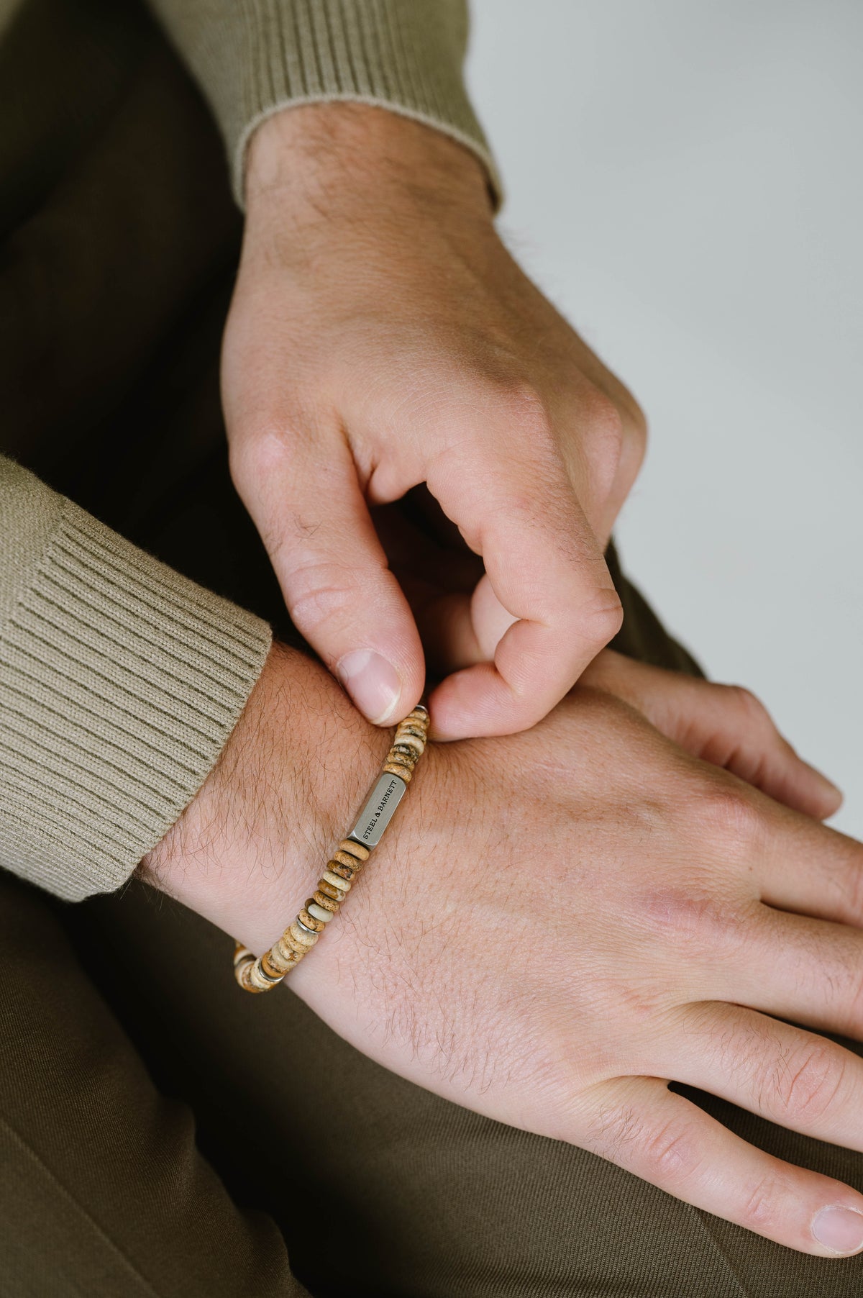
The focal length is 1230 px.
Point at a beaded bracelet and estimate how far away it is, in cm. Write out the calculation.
Position in the image: (340, 862)
Edges: (257, 989), (426, 711)
Apparent size = √((426 − 257)² + (989 − 711)²) = 325 px
Actual size ≈ 6.9 cm
Depth = focal length × actual size ÷ apparent size = 1230 × 6.9 ÷ 325 = 26.1 cm
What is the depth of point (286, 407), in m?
0.286
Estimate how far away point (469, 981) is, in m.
0.271
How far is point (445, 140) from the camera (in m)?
0.351
